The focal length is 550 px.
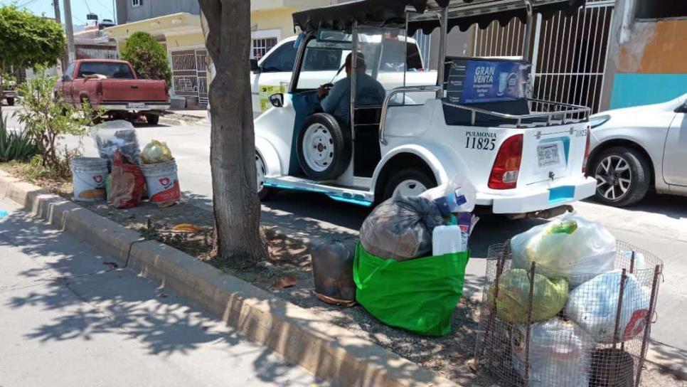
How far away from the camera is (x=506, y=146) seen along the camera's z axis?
478cm

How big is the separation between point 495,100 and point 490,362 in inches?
136

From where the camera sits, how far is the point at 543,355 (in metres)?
2.64

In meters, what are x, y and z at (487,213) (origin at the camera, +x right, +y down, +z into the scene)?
(1.31, 0.18, 5.02)

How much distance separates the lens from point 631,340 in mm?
2748

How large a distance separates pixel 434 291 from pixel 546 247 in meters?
0.73

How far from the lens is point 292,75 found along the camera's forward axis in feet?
22.7

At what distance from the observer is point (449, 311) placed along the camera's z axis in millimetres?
3305

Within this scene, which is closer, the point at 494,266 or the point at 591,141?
the point at 494,266

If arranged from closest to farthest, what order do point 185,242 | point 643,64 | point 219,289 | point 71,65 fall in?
point 219,289 → point 185,242 → point 643,64 → point 71,65

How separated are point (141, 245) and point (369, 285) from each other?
7.97 feet

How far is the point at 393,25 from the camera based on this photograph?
6570 mm

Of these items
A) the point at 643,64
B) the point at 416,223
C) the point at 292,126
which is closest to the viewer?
the point at 416,223

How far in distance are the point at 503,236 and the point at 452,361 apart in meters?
3.06

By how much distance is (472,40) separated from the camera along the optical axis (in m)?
13.2

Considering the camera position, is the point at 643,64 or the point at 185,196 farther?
the point at 643,64

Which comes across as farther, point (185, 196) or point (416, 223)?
point (185, 196)

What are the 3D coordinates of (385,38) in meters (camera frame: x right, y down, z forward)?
(0.50, -1.84, 6.53)

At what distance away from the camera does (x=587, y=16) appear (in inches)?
459

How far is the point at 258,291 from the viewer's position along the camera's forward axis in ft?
12.7

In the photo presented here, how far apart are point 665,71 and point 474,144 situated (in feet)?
23.6

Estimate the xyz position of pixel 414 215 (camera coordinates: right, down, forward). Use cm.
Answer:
(44, 13, 337)

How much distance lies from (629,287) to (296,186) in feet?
14.0
